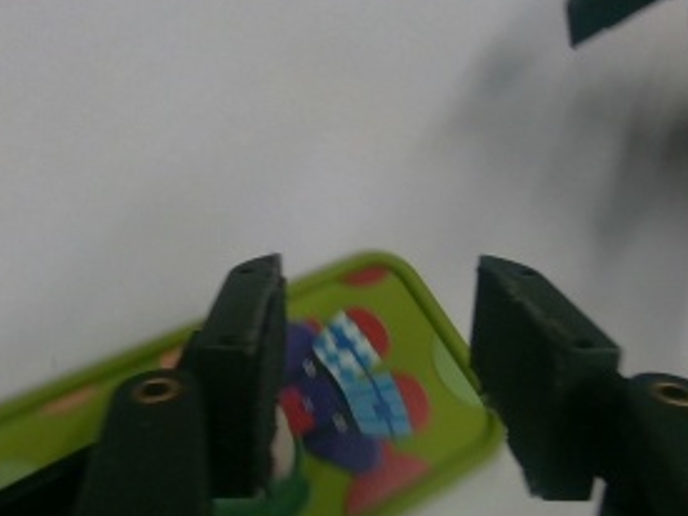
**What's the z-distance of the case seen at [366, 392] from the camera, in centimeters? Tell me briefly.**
Depth: 15.8 centimeters.

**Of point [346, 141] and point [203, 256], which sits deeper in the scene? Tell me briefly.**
Point [346, 141], I'd say.

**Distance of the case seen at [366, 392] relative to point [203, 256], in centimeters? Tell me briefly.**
About 7.3 centimeters apart.

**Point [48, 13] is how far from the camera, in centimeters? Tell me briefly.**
23.6 centimeters or so.

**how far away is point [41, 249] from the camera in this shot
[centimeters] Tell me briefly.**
Depth: 17.8 centimeters.

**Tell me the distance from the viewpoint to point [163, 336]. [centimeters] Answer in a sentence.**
It's roughly 15.6 centimeters from the lens.

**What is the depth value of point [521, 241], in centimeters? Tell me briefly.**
Approximately 21.1 centimeters.

